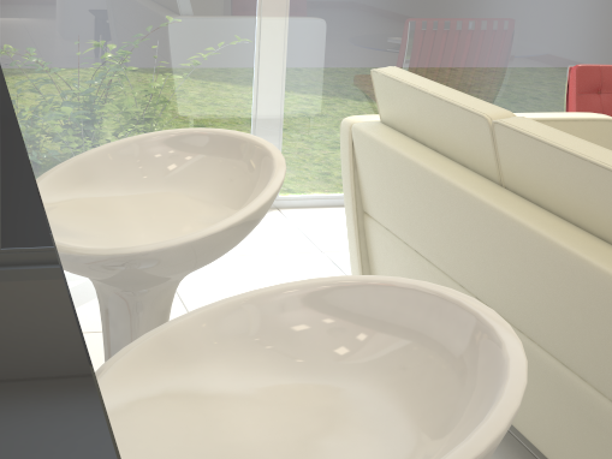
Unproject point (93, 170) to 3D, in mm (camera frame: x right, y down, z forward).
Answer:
(-379, -105, 1874)

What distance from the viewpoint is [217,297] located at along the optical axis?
3.90 metres

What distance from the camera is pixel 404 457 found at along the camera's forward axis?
1045 mm

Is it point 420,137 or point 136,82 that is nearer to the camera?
point 420,137

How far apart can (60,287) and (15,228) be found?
0.35 feet

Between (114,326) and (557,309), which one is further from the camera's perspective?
(557,309)

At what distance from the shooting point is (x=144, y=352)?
1190 mm

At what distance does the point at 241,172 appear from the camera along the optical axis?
1820mm

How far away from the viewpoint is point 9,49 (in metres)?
4.45

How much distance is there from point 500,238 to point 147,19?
2519 mm

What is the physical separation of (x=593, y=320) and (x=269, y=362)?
3.92 feet

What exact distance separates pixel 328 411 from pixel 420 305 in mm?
154

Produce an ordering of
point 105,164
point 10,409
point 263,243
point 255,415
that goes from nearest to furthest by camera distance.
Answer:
point 10,409 < point 255,415 < point 105,164 < point 263,243

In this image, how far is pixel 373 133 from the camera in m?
3.25

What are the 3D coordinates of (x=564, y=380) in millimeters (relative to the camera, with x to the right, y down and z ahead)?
(559, 325, 2441)

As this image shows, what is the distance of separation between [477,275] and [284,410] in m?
1.67

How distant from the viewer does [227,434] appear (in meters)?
1.09

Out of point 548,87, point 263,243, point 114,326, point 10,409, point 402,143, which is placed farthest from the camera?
point 548,87

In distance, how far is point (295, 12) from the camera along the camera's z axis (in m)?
4.81

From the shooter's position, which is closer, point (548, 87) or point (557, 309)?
point (557, 309)

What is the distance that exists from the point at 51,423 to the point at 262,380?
80cm

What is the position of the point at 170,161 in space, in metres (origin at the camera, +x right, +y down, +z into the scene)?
(-0.24, -0.12, 1.90)

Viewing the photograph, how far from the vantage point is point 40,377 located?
17.6 inches
